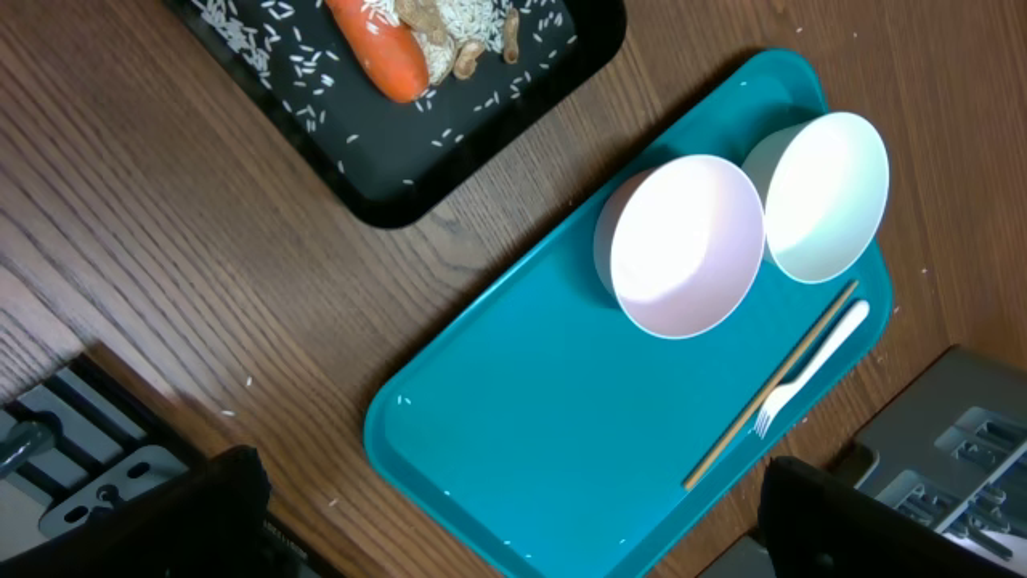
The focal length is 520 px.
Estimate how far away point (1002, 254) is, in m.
0.547
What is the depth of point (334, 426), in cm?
33.2
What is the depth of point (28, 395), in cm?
25.1
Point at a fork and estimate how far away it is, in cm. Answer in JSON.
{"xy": [854, 318], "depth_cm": 47.1}
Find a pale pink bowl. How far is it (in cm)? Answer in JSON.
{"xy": [679, 230], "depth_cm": 36.8}
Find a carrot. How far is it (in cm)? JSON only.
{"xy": [390, 56], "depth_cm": 25.9}
